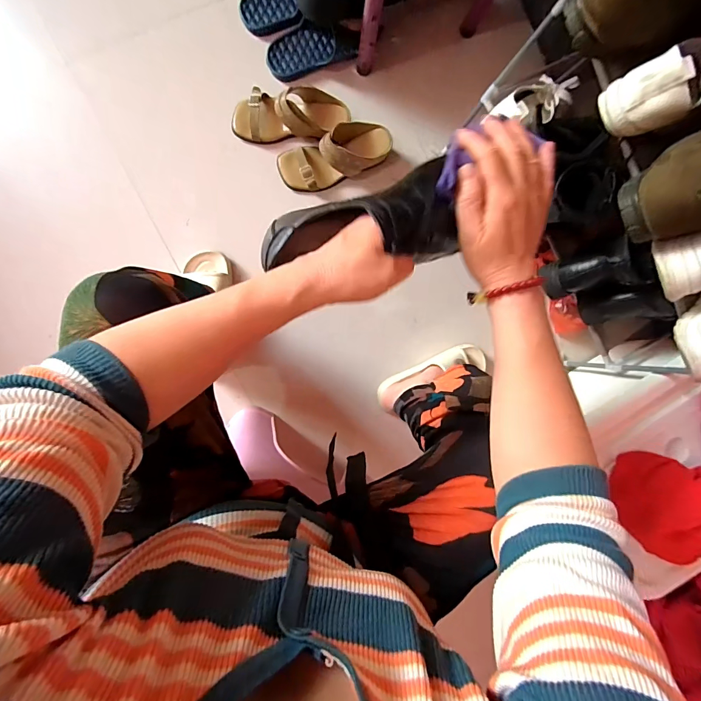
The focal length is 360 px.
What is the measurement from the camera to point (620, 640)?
0.206 m

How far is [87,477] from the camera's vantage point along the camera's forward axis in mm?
207

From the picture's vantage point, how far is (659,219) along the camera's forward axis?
0.448 metres

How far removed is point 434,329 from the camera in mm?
820

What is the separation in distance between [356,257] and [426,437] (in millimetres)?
338

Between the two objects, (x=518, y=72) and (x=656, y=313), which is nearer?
(x=656, y=313)

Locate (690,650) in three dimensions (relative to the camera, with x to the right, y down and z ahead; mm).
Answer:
(585, 515, 625)

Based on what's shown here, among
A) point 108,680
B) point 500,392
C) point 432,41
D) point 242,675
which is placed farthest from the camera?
point 432,41

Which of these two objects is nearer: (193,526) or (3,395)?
(3,395)

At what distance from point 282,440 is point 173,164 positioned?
1.997 ft

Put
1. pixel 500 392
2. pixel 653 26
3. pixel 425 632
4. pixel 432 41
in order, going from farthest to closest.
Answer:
pixel 432 41 > pixel 653 26 > pixel 500 392 > pixel 425 632

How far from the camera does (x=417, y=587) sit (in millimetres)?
389

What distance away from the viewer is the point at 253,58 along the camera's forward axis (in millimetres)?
755

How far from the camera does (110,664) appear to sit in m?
0.154

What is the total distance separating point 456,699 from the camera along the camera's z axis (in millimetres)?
203

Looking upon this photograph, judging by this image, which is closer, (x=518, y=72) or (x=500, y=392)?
(x=500, y=392)

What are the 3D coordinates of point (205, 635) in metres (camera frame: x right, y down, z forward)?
(-0.078, 0.154, 0.196)

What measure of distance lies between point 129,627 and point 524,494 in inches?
11.31

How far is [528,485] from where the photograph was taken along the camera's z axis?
1.010 feet

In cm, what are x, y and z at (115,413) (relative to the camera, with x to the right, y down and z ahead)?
(-16.2, 4.4, 25.1)

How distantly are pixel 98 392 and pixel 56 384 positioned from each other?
2.3cm

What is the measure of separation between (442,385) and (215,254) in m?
0.529

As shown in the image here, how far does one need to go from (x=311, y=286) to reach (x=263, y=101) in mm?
677
